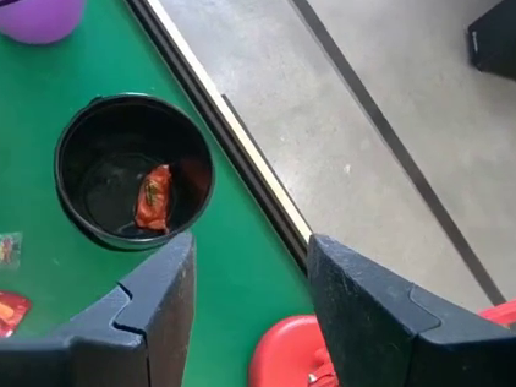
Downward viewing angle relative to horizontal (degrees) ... 63°
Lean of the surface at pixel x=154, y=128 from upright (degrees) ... 6°
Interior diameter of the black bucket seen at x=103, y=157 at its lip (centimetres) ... 14 cm
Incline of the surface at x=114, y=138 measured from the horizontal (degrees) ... 80°
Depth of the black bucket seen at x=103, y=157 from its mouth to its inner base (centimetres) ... 11 cm
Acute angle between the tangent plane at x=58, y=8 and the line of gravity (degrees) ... 12°
